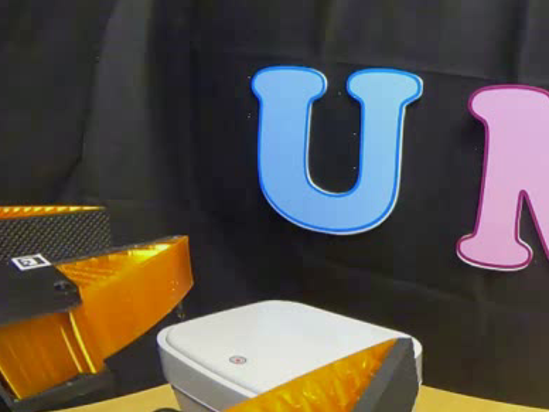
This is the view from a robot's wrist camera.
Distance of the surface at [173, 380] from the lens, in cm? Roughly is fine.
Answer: approximately 43 cm
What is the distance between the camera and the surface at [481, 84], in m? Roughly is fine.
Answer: approximately 0.58 m
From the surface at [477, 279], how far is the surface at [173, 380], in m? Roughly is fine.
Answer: approximately 0.48 m
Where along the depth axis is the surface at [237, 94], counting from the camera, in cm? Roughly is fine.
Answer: approximately 85 cm
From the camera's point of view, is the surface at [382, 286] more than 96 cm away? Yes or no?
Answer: no
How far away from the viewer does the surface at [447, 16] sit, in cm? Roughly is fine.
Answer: approximately 60 cm
